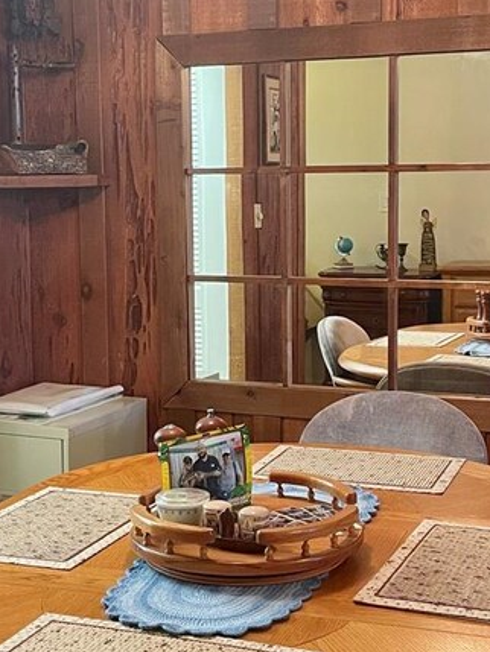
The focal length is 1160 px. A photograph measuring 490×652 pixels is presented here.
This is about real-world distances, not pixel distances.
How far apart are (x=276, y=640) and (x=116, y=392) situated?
2153mm

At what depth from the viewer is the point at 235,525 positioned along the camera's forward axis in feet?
5.98

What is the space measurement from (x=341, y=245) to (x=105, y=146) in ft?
2.69

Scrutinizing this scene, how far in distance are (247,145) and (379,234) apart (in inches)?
19.3

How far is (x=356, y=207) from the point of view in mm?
3416

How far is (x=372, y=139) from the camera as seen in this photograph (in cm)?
337

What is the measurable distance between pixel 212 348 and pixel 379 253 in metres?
0.62

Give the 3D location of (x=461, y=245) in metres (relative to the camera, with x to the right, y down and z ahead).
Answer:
(0.62, -0.23, 3.31)

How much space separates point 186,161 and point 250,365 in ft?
2.16

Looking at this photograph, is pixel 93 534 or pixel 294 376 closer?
pixel 93 534

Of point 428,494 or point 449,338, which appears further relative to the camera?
point 449,338

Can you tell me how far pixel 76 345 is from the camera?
378 centimetres

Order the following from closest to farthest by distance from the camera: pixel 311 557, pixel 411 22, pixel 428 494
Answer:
pixel 311 557 → pixel 428 494 → pixel 411 22

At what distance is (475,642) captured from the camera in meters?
1.56

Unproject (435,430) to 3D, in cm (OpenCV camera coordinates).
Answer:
(45, 25, 276)

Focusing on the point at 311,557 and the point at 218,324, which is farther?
the point at 218,324

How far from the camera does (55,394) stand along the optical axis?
3571mm

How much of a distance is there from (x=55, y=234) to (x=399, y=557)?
216cm

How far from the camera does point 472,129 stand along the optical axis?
3253 mm

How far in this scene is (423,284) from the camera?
11.0 ft

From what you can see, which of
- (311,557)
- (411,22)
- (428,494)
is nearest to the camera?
(311,557)

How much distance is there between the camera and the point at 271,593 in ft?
5.69

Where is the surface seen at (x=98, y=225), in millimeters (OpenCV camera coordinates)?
(-468, -320, 3684)
